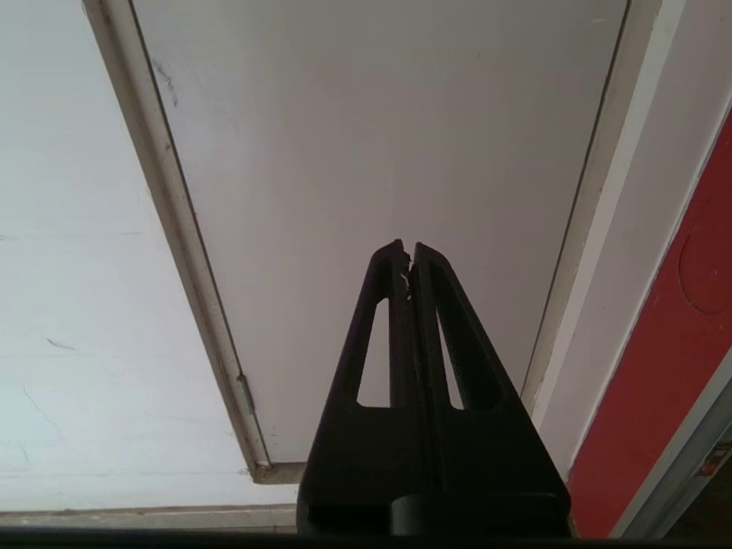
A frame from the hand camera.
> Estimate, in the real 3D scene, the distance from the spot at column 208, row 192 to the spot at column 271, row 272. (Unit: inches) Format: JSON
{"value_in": 5.6}
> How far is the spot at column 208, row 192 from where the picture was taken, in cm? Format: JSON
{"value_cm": 60.8}
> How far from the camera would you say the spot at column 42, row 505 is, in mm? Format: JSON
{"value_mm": 1060}
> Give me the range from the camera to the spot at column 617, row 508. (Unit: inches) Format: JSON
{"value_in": 30.6}
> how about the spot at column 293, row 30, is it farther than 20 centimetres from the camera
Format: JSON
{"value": true}
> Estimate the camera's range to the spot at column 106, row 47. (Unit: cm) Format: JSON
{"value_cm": 48.5}
